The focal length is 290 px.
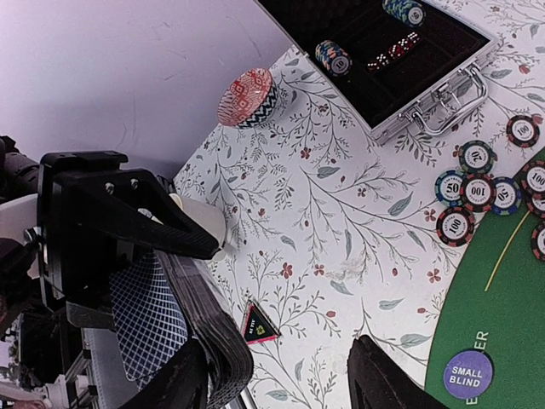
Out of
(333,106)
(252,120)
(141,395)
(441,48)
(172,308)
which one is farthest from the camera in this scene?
(252,120)

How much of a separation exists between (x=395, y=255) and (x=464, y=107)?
184mm

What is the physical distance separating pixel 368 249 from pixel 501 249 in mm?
143

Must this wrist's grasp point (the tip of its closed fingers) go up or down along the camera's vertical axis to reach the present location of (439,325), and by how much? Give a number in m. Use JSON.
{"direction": "down", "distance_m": 0.063}

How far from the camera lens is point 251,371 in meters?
0.09

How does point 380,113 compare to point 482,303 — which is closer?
point 482,303

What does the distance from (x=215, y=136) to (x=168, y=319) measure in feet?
1.61

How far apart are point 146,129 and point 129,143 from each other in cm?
5.2

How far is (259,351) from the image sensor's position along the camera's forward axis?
1.113ft

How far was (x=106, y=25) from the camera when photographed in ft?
1.29

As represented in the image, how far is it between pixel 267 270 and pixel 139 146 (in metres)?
0.42

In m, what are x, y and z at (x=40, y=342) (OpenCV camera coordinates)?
(-2.674, 1.601, 2.302)

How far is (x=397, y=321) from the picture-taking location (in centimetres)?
25.5

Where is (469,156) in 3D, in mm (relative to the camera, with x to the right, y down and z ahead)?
(204, -49, 253)

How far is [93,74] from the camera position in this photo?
44.5 cm

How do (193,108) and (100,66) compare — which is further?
(193,108)

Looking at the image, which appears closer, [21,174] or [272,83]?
[21,174]

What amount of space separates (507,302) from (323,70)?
378mm

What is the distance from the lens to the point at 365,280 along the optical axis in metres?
0.29

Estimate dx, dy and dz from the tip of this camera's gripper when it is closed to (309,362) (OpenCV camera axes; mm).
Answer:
(39, 129, 201)

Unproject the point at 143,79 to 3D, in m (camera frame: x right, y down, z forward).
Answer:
(-0.259, -0.245, 0.501)

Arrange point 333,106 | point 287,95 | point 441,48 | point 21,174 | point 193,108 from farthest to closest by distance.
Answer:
point 193,108
point 287,95
point 333,106
point 441,48
point 21,174

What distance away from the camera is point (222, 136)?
546 mm

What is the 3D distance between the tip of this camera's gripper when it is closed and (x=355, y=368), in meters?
0.03

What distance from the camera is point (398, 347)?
244 mm

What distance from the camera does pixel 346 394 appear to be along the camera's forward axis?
0.838 feet

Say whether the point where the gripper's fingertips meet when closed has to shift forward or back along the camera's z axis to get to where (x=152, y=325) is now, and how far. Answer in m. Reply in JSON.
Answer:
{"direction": "forward", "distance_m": 0.025}
